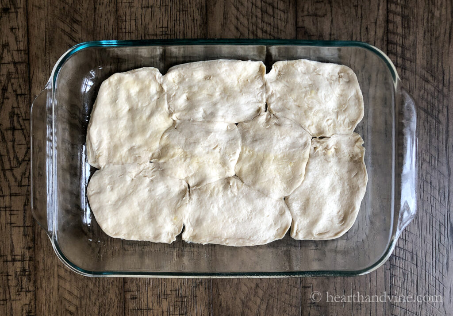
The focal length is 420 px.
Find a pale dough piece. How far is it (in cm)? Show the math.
Position in the image: (234, 216)
Opposite edges: (186, 212), (290, 218)
Size in the image = √((290 − 186)² + (218 − 212)²) = 104 px
True size ≈ 10.6 cm
Depth = focal length × true size ÷ size in the image = 420 × 10.6 ÷ 104 = 42.8 cm
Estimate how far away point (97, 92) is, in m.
0.44
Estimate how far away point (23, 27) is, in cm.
46.3
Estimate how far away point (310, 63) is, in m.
0.42
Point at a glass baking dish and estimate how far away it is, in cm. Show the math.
Position in the image: (218, 260)
Opposite edges: (33, 162), (414, 170)
Size in the image = √((414 − 33)² + (170 − 162)²) = 381 px
True size ≈ 38.8 cm
Depth = focal length × true size ÷ size in the image = 420 × 38.8 ÷ 381 = 42.8 cm
